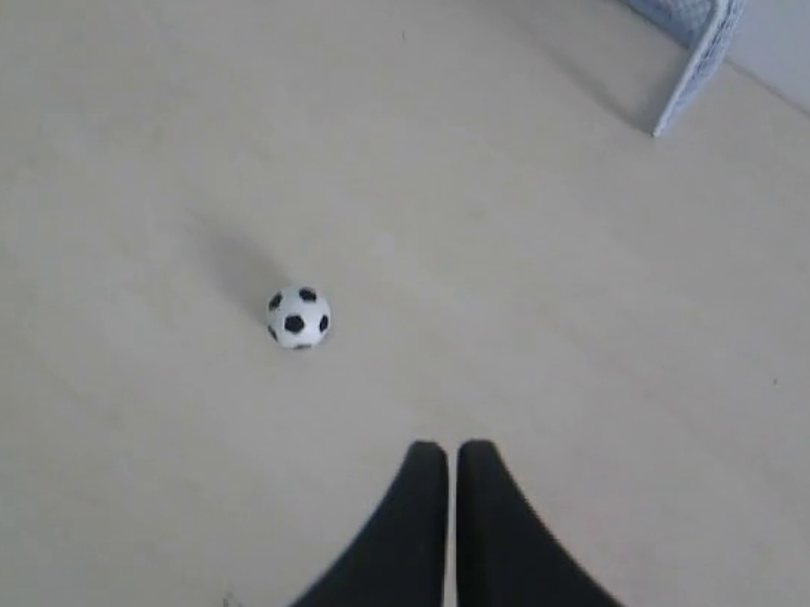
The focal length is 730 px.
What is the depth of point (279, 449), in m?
0.404
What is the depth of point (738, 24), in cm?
51.1
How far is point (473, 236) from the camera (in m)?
0.466
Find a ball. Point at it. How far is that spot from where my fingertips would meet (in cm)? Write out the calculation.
Where the fingertips would meet: pixel (459, 491), depth ≈ 12.0 cm
Ball: pixel (298, 313), depth ≈ 40.1 cm
Forward = object depth − fingertip depth = 40.1 − 12.0 = 28.1 cm
Right of the fingertips ≈ -8.9 cm
Down from the fingertips ≈ -2.3 cm
Total distance = √(forward² + right² + down²) = √(28.1² + (-8.9)² + (-2.3)²) = 29.6 cm
